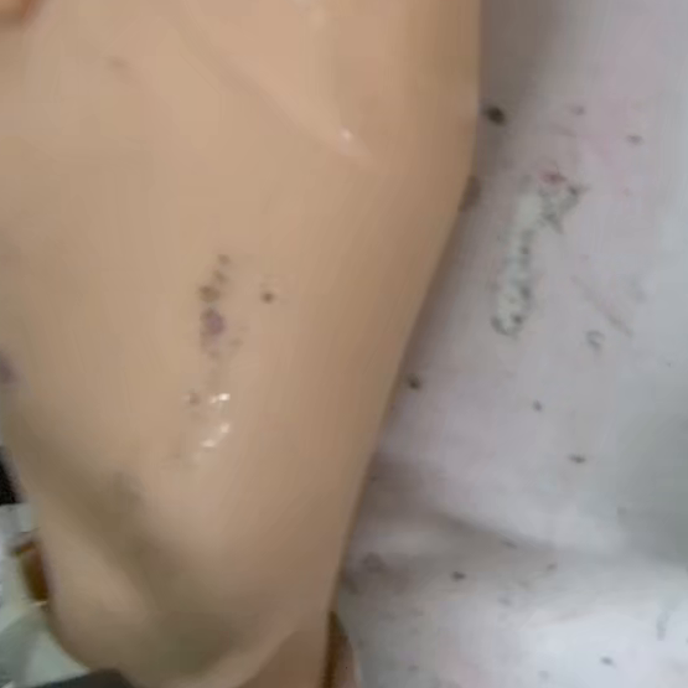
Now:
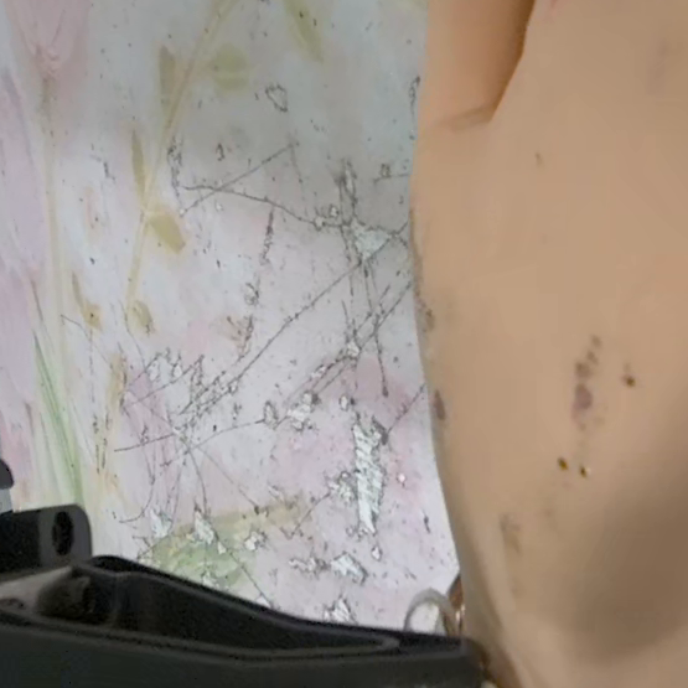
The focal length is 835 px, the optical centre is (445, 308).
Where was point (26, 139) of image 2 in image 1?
out of view
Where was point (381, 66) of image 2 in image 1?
out of view
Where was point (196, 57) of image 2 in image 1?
out of view
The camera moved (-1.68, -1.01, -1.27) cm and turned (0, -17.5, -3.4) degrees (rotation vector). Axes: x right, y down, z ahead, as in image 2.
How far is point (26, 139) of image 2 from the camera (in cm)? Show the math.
In image 1: out of view, so can't triangulate
Depth ≈ 41.7 cm
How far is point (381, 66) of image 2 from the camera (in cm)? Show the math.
In image 1: out of view, so can't triangulate
Depth ≈ 19.4 cm
